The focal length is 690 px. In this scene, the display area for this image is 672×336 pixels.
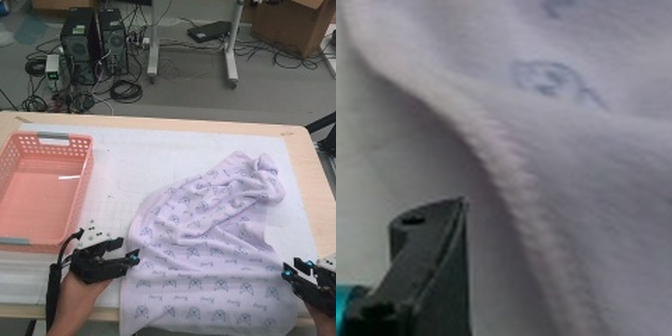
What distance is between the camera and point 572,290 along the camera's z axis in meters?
0.10

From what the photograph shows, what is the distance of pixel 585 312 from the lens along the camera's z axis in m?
0.10

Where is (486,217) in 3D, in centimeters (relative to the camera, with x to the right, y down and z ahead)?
(-0.3, 1.0, 13.7)

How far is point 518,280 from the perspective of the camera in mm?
132

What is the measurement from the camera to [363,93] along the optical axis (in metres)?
0.16

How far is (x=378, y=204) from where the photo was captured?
13.9 centimetres

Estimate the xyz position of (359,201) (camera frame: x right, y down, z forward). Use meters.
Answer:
(-0.028, 0.007, 0.139)

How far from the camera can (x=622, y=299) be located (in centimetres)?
10.4

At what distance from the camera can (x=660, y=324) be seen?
0.11 metres

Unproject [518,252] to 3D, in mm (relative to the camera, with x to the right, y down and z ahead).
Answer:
(3, 16, 134)

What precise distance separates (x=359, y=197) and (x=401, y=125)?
0.02 metres

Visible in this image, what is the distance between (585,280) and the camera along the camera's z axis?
103 millimetres

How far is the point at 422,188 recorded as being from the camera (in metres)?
0.14
